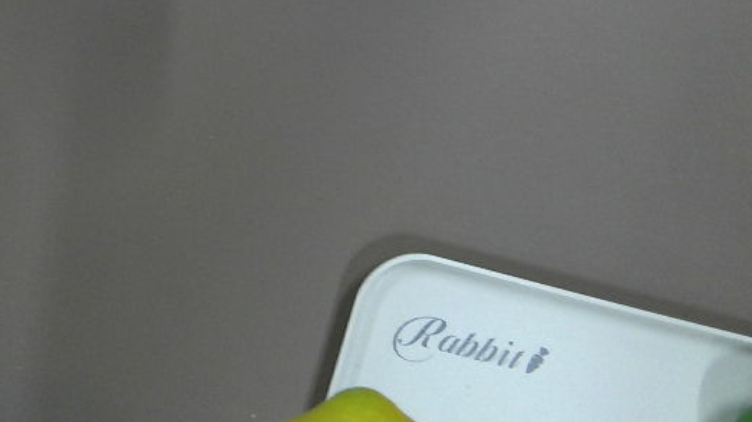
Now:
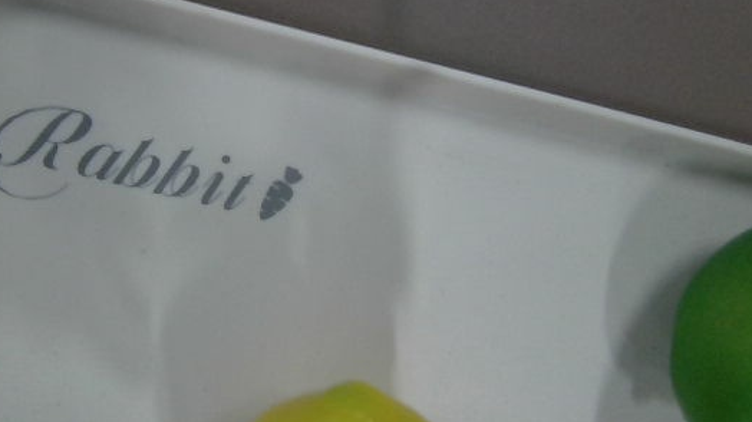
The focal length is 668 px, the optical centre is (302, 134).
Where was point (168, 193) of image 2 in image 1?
[481, 359]
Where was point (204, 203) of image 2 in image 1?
[499, 364]
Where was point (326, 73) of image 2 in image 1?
[564, 303]
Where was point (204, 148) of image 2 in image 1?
[500, 338]
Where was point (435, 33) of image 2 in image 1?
[618, 279]
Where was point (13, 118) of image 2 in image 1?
[408, 322]
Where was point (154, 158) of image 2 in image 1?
[475, 342]
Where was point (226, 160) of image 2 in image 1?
[510, 343]
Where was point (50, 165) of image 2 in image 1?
[425, 345]
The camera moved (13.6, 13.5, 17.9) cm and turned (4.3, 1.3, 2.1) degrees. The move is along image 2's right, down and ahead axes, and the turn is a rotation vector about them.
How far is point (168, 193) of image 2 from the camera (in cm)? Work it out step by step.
In image 1: (481, 359)
Lens distortion: small
With the camera's turn undone = (481, 359) rotated by (-4.3, -1.3, -2.1) degrees = (479, 408)
Shift in x = 479 - 168 = 311 px
Pixels from centre = 479 - 302 = 177 px
Depth = (focal length * move right - pixels from centre * move ahead) / shift = (668 * 13.6 - 177 * 17.9) / 311 = (9084.8 - 3168.3) / 311 = 5916.5 / 311 = 19.0 cm
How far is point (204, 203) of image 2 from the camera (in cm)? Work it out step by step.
In image 1: (499, 364)
Lens distortion: small
With the camera's turn undone = (499, 364) rotated by (-4.3, -1.3, -2.1) degrees = (497, 413)
Shift in x = 497 - 204 = 293 px
Pixels from centre = 497 - 302 = 195 px
Depth = (focal length * move right - pixels from centre * move ahead) / shift = (668 * 13.6 - 195 * 17.9) / 293 = (9084.8 - 3490.5) / 293 = 5594.3 / 293 = 19.1 cm
